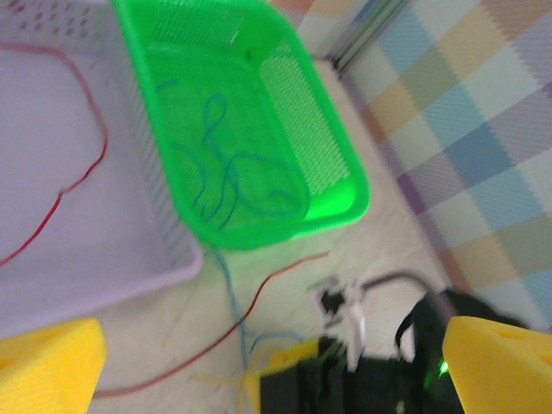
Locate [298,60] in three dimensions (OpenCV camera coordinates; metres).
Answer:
(0.042, -0.221, 0.506)

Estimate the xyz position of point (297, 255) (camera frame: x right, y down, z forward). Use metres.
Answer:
(0.036, 0.065, 0.467)

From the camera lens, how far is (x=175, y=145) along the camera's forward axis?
0.439m

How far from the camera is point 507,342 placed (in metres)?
0.073

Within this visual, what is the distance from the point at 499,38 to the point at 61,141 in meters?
0.655

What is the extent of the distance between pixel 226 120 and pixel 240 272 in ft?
0.743

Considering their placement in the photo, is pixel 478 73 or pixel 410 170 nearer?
pixel 478 73

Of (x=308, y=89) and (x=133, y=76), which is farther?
(x=308, y=89)

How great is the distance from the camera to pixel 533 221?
0.552m

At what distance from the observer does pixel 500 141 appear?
1.862 ft

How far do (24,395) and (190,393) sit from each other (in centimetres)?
30.7

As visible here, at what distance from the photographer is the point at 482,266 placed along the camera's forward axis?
62.7cm

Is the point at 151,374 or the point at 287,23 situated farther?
the point at 287,23

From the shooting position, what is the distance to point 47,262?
319 mm

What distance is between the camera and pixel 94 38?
1.357 feet

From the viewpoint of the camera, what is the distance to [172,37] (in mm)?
491

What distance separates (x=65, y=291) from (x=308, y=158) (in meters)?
0.351

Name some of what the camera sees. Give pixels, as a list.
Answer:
- red strand (105, 147)
